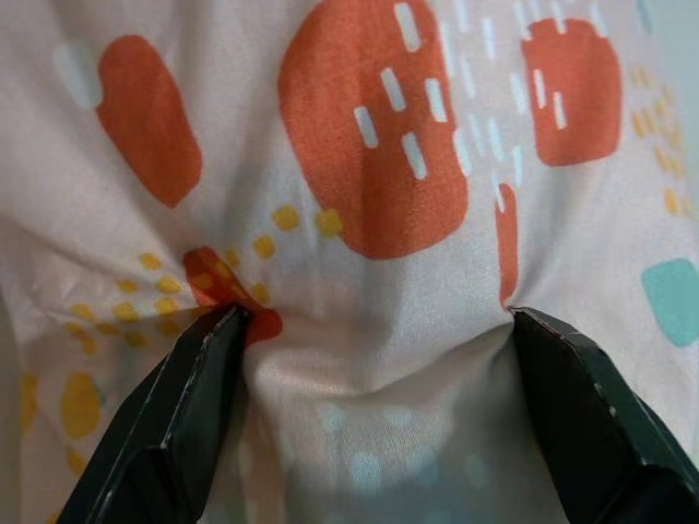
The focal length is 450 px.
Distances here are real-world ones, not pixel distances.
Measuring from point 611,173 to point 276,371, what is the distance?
0.093 meters

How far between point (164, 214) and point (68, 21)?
0.034m

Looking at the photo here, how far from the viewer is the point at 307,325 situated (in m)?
0.090

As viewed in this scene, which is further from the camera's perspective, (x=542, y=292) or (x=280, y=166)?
(x=542, y=292)

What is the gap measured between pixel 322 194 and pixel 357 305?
0.073ft

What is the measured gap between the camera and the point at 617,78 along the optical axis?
0.109 metres

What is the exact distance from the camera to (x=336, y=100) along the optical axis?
72 mm

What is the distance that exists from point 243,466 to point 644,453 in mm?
73

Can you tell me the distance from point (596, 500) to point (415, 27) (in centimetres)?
8.5

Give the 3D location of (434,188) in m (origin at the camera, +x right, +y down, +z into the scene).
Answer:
(0.014, -0.012, 0.076)

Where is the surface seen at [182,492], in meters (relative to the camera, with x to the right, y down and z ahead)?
(-0.027, 0.038, 0.071)

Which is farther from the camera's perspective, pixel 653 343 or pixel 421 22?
pixel 653 343

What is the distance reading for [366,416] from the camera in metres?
0.085

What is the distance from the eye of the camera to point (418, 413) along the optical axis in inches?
3.39

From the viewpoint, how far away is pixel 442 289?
83 millimetres

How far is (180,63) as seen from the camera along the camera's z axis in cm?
7.2

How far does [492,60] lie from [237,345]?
0.077 meters

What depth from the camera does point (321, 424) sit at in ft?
0.276

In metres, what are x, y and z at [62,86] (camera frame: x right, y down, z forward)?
(-0.050, -0.030, 0.076)

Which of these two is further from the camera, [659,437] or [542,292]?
[542,292]

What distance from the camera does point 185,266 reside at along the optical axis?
0.303 ft
